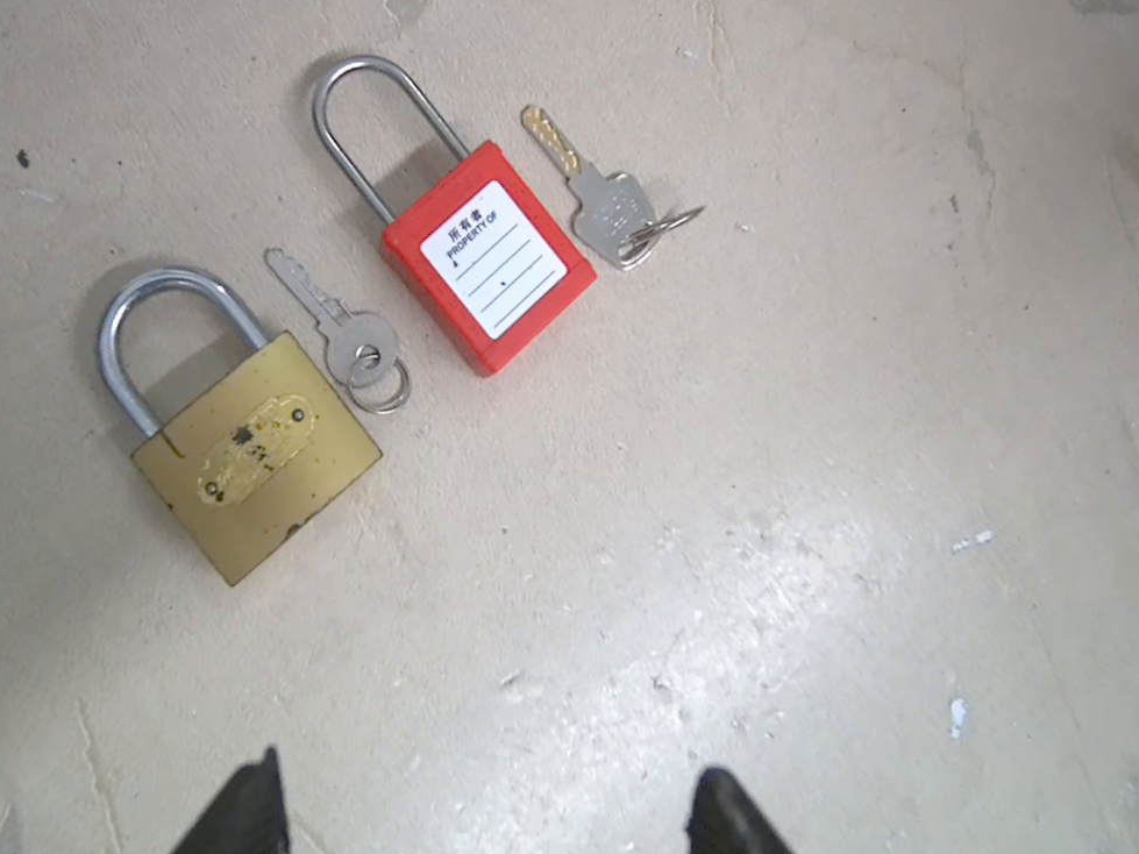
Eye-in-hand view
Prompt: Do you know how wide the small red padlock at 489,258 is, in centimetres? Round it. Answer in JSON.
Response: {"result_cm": 4}

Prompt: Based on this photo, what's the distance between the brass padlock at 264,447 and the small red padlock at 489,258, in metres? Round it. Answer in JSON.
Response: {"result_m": 0.07}

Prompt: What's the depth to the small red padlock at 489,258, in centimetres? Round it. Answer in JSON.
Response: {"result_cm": 20}

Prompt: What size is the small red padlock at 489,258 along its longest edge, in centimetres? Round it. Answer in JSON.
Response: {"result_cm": 9}

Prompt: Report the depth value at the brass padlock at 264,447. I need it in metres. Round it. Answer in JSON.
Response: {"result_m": 0.19}

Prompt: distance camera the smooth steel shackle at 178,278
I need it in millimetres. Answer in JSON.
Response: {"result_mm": 202}

